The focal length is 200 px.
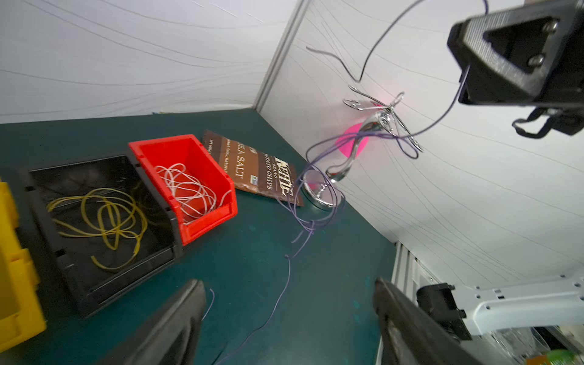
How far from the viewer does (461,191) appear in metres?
0.583

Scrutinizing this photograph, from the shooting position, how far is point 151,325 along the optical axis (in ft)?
0.223

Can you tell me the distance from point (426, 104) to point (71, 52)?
0.799 m

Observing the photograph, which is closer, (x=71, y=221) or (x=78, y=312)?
(x=78, y=312)

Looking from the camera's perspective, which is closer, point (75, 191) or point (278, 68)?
point (75, 191)

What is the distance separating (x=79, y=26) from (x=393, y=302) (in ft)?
1.826

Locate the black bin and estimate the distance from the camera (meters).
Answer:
[126, 277], 0.258 meters

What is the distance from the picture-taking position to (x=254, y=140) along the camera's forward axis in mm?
681

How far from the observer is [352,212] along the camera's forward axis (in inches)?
26.96

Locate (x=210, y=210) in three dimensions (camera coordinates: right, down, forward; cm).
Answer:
(-15.7, 6.5, 41.2)

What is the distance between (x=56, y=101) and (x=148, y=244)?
32.9cm

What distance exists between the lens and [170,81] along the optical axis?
531mm

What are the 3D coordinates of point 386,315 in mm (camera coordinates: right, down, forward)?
(41, 55, 86)

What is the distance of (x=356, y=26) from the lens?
615mm

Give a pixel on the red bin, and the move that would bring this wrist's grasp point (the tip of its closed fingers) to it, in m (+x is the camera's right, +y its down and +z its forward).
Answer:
(208, 227), offset (-0.141, 0.035, 0.267)

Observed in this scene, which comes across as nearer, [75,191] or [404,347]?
[404,347]

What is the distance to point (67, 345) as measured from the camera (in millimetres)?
226

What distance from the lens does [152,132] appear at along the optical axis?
488 mm

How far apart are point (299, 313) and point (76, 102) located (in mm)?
587
